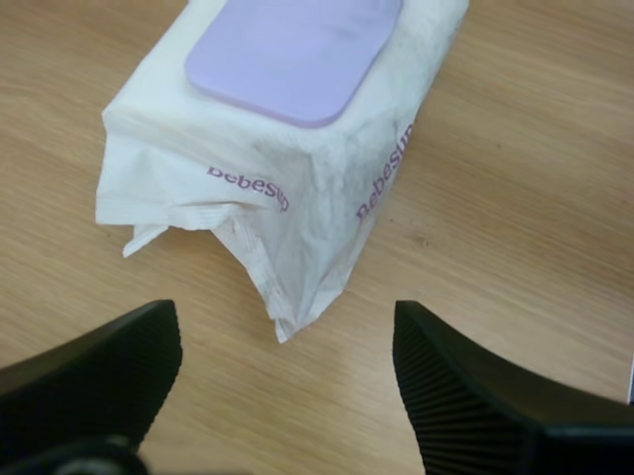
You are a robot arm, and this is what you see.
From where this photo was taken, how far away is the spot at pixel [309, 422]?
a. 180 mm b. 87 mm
a
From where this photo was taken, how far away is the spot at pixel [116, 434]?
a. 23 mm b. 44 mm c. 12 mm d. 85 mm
d
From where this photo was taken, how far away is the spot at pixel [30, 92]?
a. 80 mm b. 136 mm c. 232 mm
c
